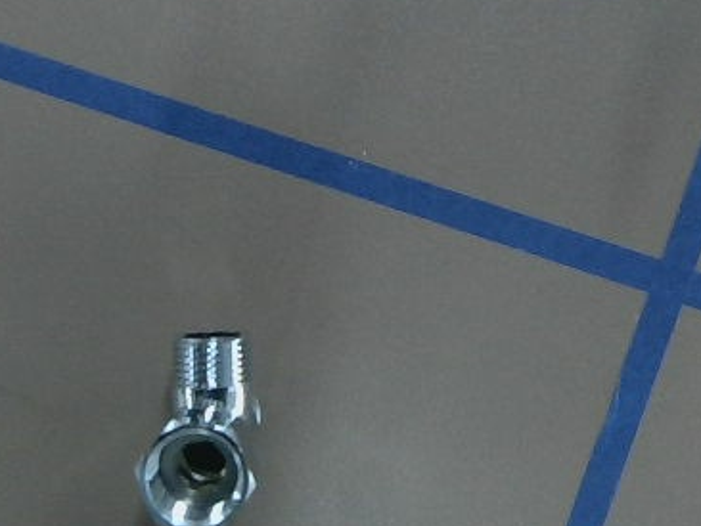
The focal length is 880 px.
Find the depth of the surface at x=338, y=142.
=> Roughly 9.7in.
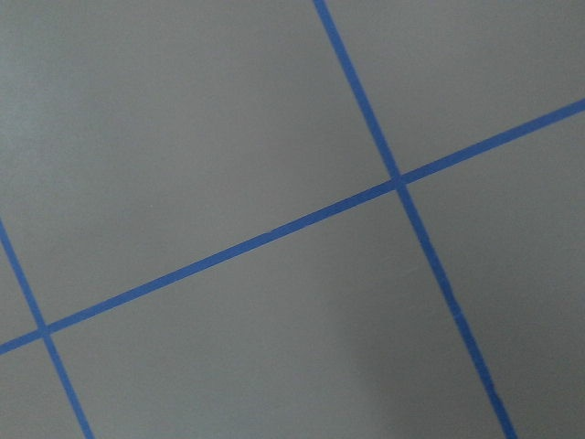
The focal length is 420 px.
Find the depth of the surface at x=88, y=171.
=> Roughly 17.2in.
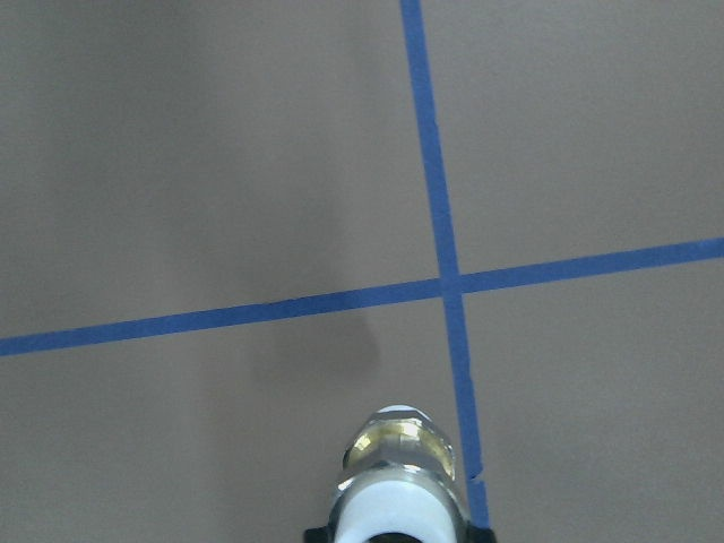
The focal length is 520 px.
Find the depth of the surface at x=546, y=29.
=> Roughly 10.0in.
